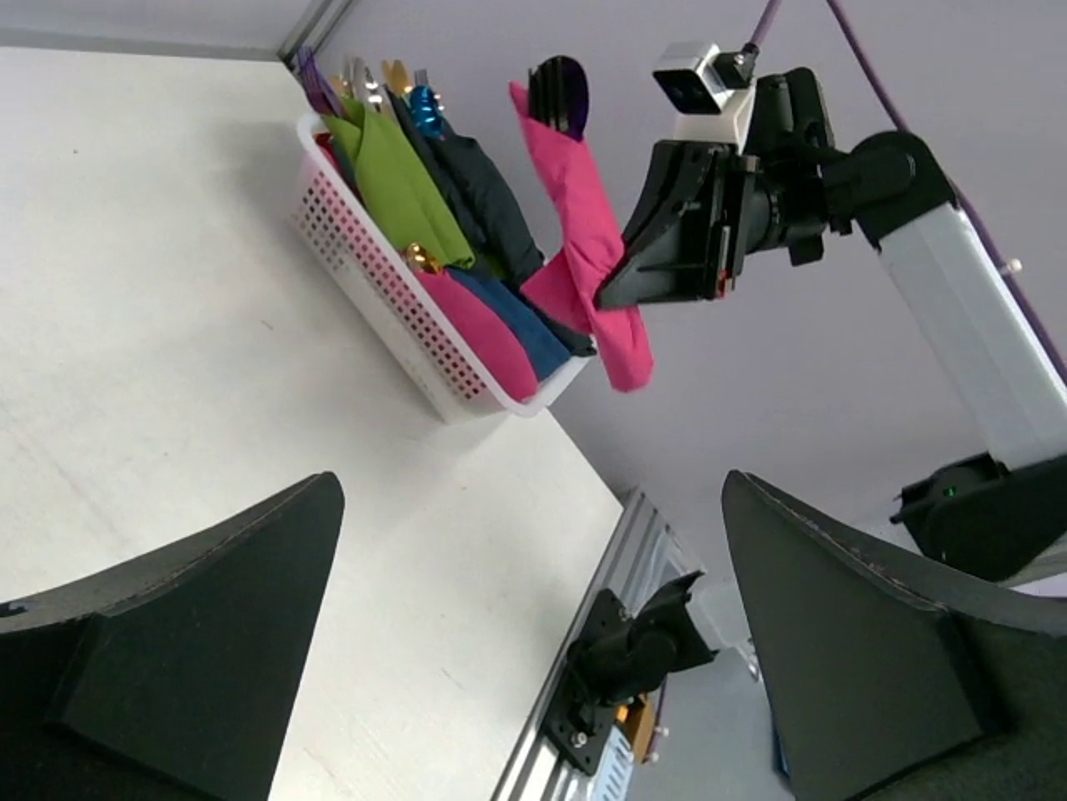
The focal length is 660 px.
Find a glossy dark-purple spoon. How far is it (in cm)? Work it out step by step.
Position in the image: (571, 94)
Endpoints: (571, 59), (582, 136)
Apparent span = sqrt((582 - 571)^2 + (136 - 59)^2) = 78 px
Physical span: about 4.3 cm
Depth = focal length * physical span / apparent span = 660 * 4.3 / 78 = 36.4 cm
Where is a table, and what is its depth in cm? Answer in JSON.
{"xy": [169, 302], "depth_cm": 51.4}
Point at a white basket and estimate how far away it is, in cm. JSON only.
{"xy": [400, 307], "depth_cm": 62.8}
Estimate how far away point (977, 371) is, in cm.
43.6
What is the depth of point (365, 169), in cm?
60.1
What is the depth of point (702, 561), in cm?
94.3
